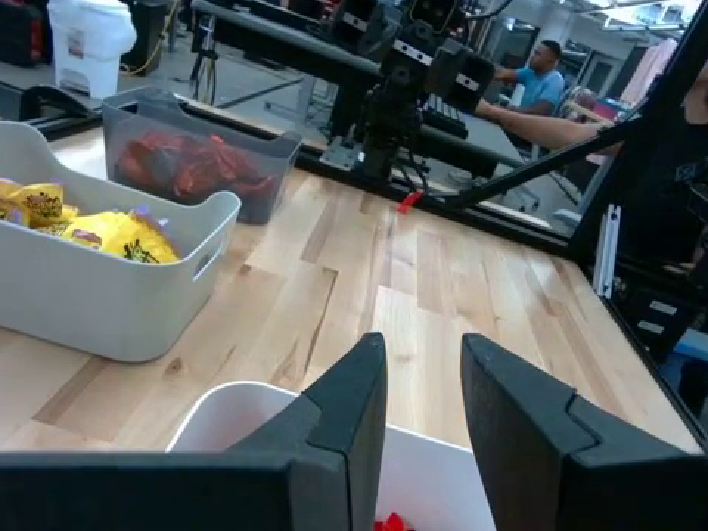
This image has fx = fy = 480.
What depth would a depth sensor at the camera report for the spot at pixel [534, 444]?
Answer:
2.6 in.
For the log: distance between the spot at pixel [534, 444] and the spot at pixel [254, 403]?
Answer:
6.7 in.
Judging from the image, how far is the spot at pixel [400, 105] from the spot at pixel [602, 363]?
Answer:
17.0 in.
Tell me how far into the scene the spot at pixel [37, 105] sits, measured from the camera.
Answer:
23.8 in.
The spot at pixel [400, 105] is less than 20 in from camera, true?
Answer:
Nope.
